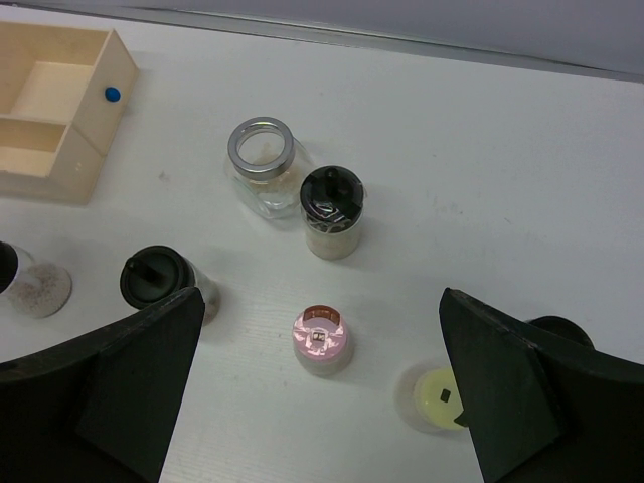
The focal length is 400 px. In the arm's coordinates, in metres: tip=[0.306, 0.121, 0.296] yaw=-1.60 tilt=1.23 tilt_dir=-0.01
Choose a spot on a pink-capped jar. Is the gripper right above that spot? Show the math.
Pink-capped jar: pixel (323, 340)
Where the gripper would land: (330, 349)
Error right in the image ≈ -0.006 m
Error up in the image ≈ 0.007 m
Image right, in the arm's axes = (cos(yaw), sin(yaw)) = (cos(-1.60), sin(-1.60)) = (-0.029, -1.000)
Image up, in the arm's axes = (-sin(yaw), cos(yaw)) = (1.000, -0.029)
Move = error right × image right + error up × image up = -0.006 × (-0.029, -1.000) + 0.007 × (1.000, -0.029) = (0.007, 0.006) m
Target = tip + move = (0.306, 0.121) + (0.007, 0.006) = (0.313, 0.127) m
Length of the move = √(0.007² + 0.006²) = 0.009 m
Lined up (within 0.02 m)? 0.009 < 0.02, so yes
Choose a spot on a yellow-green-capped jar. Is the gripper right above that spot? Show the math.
Yellow-green-capped jar: pixel (440, 394)
Where the gripper would land: (330, 349)
Error right in the image ≈ 0.086 m
Error up in the image ≈ -0.036 m
Image right, in the arm's axes = (cos(yaw), sin(yaw)) = (cos(-1.60), sin(-1.60)) = (-0.029, -1.000)
Image up, in the arm's axes = (-sin(yaw), cos(yaw)) = (1.000, -0.029)
Move = error right × image right + error up × image up = 0.086 × (-0.029, -1.000) + (-0.036) × (1.000, -0.029) = (-0.038, -0.085) m
Target = tip + move = (0.306, 0.121) + (-0.038, -0.085) = (0.268, 0.036) m
Length of the move = √((-0.038)² + (-0.085)²) = 0.093 m
Lined up (within 0.02 m)? 0.093 ≥ 0.02, so no
